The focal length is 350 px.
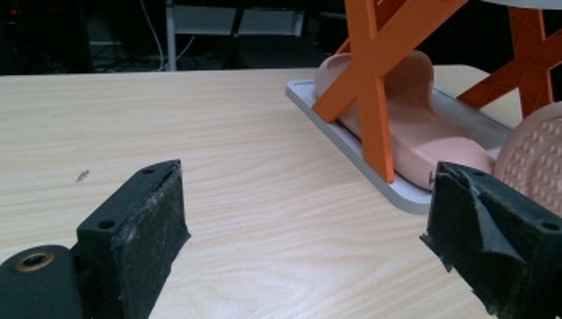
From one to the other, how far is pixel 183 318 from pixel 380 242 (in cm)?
14.7

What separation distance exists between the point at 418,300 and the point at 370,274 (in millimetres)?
33

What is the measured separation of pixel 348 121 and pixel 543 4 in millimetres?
187

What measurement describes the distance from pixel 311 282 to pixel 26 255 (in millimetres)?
181

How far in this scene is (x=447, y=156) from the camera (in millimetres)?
295

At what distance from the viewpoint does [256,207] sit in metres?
0.27

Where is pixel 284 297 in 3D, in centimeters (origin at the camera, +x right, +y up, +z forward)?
(0.2, -8.3, 20.9)

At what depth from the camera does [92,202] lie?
254mm

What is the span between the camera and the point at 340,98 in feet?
1.15

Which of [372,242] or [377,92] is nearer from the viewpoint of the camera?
[372,242]

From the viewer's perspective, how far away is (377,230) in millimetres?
267

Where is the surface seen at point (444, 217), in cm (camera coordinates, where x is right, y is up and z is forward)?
(4.4, -1.6, 9.3)

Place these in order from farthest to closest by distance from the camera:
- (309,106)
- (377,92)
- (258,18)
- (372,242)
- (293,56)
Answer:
1. (258,18)
2. (293,56)
3. (309,106)
4. (377,92)
5. (372,242)

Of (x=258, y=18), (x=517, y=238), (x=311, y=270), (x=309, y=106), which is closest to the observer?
(x=517, y=238)

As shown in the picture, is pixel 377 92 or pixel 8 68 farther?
pixel 8 68

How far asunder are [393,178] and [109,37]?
2263mm

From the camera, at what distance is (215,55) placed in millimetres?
2227

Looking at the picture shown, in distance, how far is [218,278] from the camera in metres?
0.21

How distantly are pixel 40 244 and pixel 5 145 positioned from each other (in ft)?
0.45

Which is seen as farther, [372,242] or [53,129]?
[53,129]

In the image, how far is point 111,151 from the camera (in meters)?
0.31

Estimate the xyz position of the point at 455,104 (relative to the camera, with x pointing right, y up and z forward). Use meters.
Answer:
(0.241, 0.075, 0.480)

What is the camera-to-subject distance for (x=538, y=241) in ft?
0.21
